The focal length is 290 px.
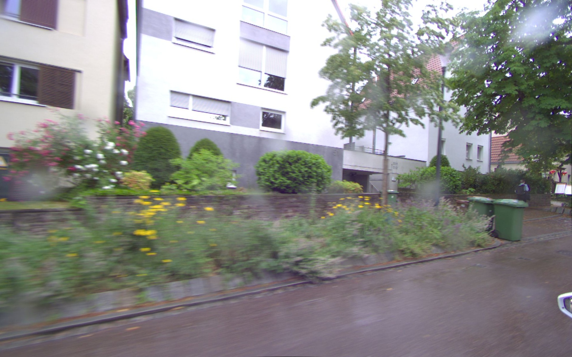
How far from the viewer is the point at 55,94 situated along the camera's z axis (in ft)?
33.9

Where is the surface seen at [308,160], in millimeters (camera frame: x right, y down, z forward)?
(755, -719, 10743)

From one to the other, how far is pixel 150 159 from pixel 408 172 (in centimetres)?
1470

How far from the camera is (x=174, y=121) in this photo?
12188mm

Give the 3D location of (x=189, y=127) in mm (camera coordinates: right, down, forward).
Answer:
(-4200, -2180, 12455)

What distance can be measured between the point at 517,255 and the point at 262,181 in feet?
26.4

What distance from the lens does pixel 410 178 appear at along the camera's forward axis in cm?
1716

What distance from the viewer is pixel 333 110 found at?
796 cm

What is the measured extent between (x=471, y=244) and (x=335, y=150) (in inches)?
377

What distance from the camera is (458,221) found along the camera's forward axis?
25.5 ft

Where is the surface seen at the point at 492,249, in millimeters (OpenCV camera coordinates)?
(4807, 1552, 6908)

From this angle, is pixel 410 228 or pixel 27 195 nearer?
pixel 410 228

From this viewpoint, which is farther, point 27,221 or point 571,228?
point 571,228

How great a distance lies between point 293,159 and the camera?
1069cm

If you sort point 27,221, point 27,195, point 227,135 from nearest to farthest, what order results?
point 27,221, point 27,195, point 227,135

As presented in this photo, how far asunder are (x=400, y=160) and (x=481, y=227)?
11.2 metres

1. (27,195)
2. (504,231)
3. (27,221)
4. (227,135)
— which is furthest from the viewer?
(227,135)

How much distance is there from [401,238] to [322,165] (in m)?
5.63

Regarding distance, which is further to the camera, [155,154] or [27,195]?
[27,195]

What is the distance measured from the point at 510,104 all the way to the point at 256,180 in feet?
42.4

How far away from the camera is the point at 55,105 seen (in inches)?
406

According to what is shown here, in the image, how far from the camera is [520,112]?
1517 centimetres

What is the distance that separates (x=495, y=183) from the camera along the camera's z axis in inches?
669
